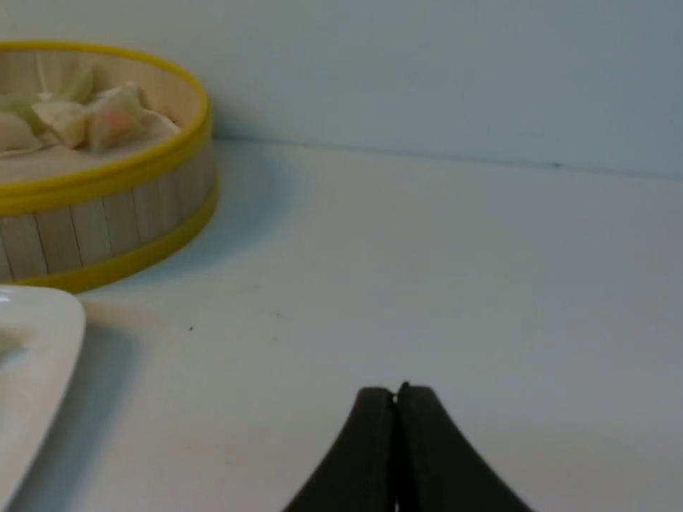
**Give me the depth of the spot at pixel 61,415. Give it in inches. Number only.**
12.3

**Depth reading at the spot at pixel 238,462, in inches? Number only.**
11.6

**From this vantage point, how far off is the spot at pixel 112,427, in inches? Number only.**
12.1

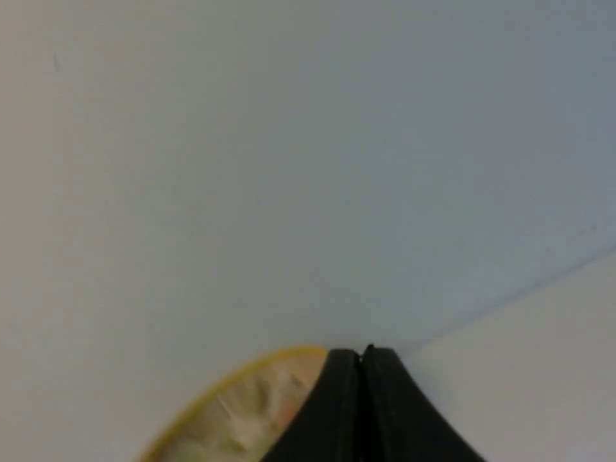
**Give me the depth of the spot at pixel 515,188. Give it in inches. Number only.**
21.7

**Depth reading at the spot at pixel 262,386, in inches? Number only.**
25.0

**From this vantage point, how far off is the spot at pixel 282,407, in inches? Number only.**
23.6

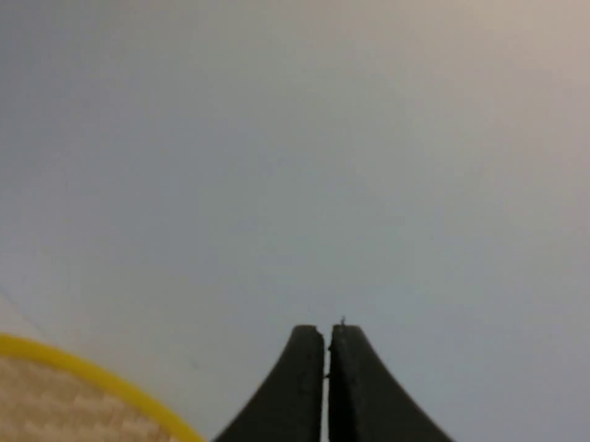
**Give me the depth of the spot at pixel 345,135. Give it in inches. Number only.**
20.7

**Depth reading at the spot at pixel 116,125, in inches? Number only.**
22.1

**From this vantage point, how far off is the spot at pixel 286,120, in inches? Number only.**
21.0

